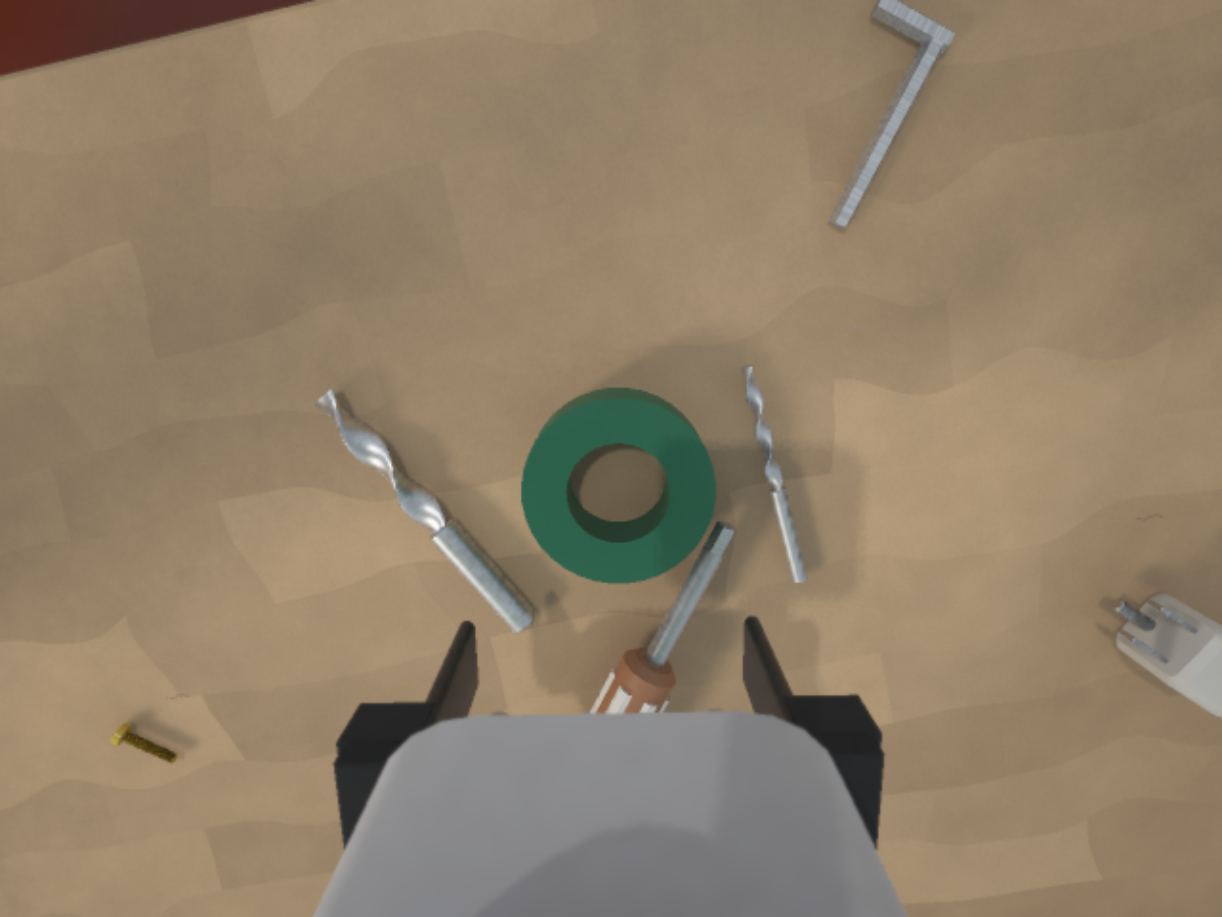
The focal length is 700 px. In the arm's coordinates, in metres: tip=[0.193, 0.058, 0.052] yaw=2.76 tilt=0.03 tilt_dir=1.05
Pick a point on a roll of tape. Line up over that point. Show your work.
Roll of tape: pixel (640, 535)
Spot straight below the gripper: (610, 557)
Gap right in the picture ~ 0.009 m
Gap up in the picture ~ 0.007 m
Picture right, in the arm's axes = (cos(yaw), sin(yaw)) = (cos(2.76), sin(2.76)) = (-0.928, 0.372)
Picture up, in the arm's axes = (-sin(yaw), cos(yaw)) = (-0.372, -0.928)
Move = gap right * picture right + gap up * picture up = 0.009 * (-0.928, 0.372) + 0.007 * (-0.372, -0.928) = (-0.011, -0.003) m
New position = tip + move = (0.193, 0.058) + (-0.011, -0.003) = (0.182, 0.055) m
Length of the move = sqrt((-0.011)**2 + (-0.003)**2) = 0.011 m
Lined up before moving (within 0.02 m)? 0.011 < 0.02, so yes
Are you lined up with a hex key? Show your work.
Hex key: pixel (900, 102)
Spot straight below the gripper: (610, 557)
Gap right in the picture ~ 0.084 m
Gap up in the picture ~ 0.132 m
Picture right, in the arm's axes = (cos(yaw), sin(yaw)) = (cos(2.76), sin(2.76)) = (-0.928, 0.372)
Picture up, in the arm's axes = (-sin(yaw), cos(yaw)) = (-0.372, -0.928)
Move = gap right * picture right + gap up * picture up = 0.084 * (-0.928, 0.372) + 0.132 * (-0.372, -0.928) = (-0.127, -0.091) m
New position = tip + move = (0.193, 0.058) + (-0.127, -0.091) = (0.066, -0.033) m
Length of the move = sqrt((-0.127)**2 + (-0.091)**2) = 0.156 m
Lined up (within 0.02 m)? 0.156 >= 0.02, so no
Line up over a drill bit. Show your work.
Drill bit: pixel (776, 480)
Spot straight below the gripper: (610, 557)
Gap right in the picture ~ 0.055 m
Gap up in the picture ~ 0.020 m
Picture right, in the arm's axes = (cos(yaw), sin(yaw)) = (cos(2.76), sin(2.76)) = (-0.928, 0.372)
Picture up, in the arm's axes = (-sin(yaw), cos(yaw)) = (-0.372, -0.928)
Move = gap right * picture right + gap up * picture up = 0.055 * (-0.928, 0.372) + 0.020 * (-0.372, -0.928) = (-0.058, 0.002) m
New position = tip + move = (0.193, 0.058) + (-0.058, 0.002) = (0.135, 0.060) m
Length of the move = sqrt((-0.058)**2 + 0.002**2) = 0.058 m
Lined up before moving (within 0.02 m)? 0.058 >= 0.02, so no
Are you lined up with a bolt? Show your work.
Bolt: pixel (142, 744)
Spot straight below the gripper: (610, 557)
Gap right in the picture ~ -0.172 m
Gap up in the picture ~ -0.076 m
Picture right, in the arm's axes = (cos(yaw), sin(yaw)) = (cos(2.76), sin(2.76)) = (-0.928, 0.372)
Picture up, in the arm's axes = (-sin(yaw), cos(yaw)) = (-0.372, -0.928)
Move = gap right * picture right + gap up * picture up = -0.172 * (-0.928, 0.372) + (-0.076) * (-0.372, -0.928) = (0.188, 0.007) m
New position = tip + move = (0.193, 0.058) + (0.188, 0.007) = (0.381, 0.065) m
Length of the move = sqrt(0.188**2 + 0.007**2) = 0.188 m
Lined up (within 0.02 m)? 0.188 >= 0.02, so no
